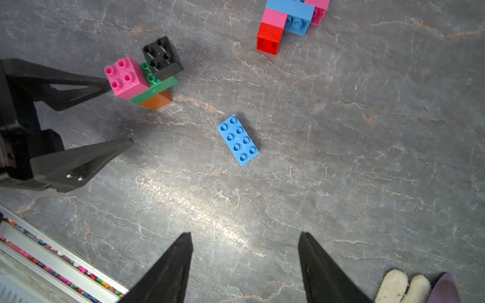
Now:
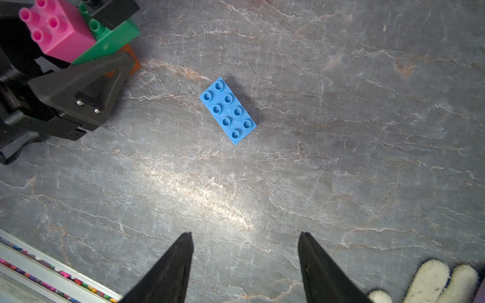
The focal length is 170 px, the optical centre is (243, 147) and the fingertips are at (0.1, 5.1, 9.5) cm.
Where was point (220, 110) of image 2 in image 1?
[232, 139]
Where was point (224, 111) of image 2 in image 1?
[235, 140]
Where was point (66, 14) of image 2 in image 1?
[135, 71]
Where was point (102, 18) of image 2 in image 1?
[159, 75]
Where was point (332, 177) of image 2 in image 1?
[316, 196]
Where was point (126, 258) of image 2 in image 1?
[140, 256]
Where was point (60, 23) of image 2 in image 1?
[132, 78]
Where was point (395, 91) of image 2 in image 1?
[363, 133]
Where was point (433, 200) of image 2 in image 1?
[394, 220]
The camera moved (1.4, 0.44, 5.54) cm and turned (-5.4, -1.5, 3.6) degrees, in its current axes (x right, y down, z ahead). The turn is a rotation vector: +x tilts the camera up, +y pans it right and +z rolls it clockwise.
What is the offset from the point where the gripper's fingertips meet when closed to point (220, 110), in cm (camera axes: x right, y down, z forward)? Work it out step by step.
In image 1: (232, 139)
Lens distortion: small
Corrected for the turn = (232, 139) rotated by (5.4, 1.5, -3.6) degrees = (235, 123)
Disparity in x = 235 - 220 = 15 px
Pixels from centre = 235 - 243 = -8 px
Depth = (focal length * move right - pixels from centre * move ahead) / disparity = (170 * 1.4 - (-8) * 5.54) / 15 = (238 - (-44.32)) / 15 = 282.32 / 15 = 18.8 cm
Right of the camera: about -2.6 cm
Down from the camera: about -3.7 cm
Offset = (right, down, depth) - fingertips = (-2.6, -3.7, 18.8) - (0.1, 5.1, 9.5) = (-2.7, -8.8, 9.3) cm
Between the fingers? no
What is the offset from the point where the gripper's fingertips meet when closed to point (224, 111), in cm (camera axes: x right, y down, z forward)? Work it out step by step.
In image 1: (235, 140)
Lens distortion: small
Corrected for the turn = (235, 140) rotated by (5.4, 1.5, -3.6) degrees = (238, 124)
Disparity in x = 238 - 224 = 14 px
Pixels from centre = 238 - 243 = -5 px
Depth = (focal length * move right - pixels from centre * move ahead) / disparity = (170 * 1.4 - (-5) * 5.54) / 14 = (238 - (-27.7)) / 14 = 265.7 / 14 = 19.0 cm
Right of the camera: about -2.2 cm
Down from the camera: about -3.7 cm
Offset = (right, down, depth) - fingertips = (-2.2, -3.7, 19.0) - (0.1, 5.1, 9.5) = (-2.3, -8.8, 9.5) cm
Between the fingers? no
